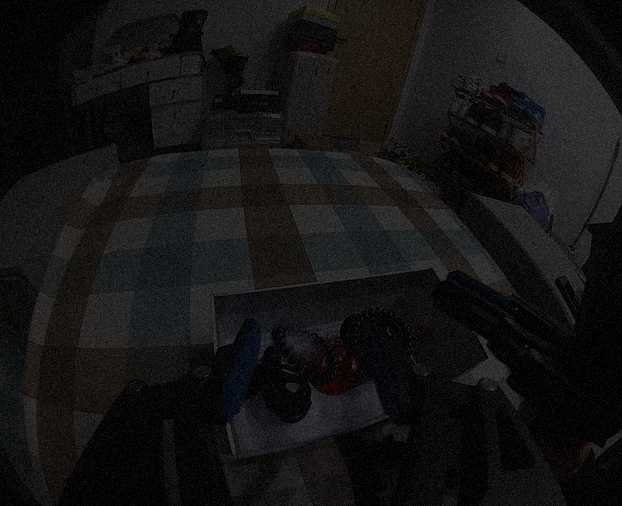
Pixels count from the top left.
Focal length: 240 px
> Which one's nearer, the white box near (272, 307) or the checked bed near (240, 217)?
white box
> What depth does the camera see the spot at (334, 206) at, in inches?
13.6
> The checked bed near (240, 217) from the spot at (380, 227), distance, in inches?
7.6
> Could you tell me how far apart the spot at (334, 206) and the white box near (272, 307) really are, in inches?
8.9
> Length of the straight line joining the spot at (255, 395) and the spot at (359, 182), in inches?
15.3
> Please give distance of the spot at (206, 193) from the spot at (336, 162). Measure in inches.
11.1
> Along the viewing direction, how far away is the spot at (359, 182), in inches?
16.6
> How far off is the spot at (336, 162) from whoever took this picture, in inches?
18.6
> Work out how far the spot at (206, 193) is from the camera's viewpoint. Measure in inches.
12.5
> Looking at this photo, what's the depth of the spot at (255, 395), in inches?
6.1
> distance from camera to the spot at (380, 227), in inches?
13.1
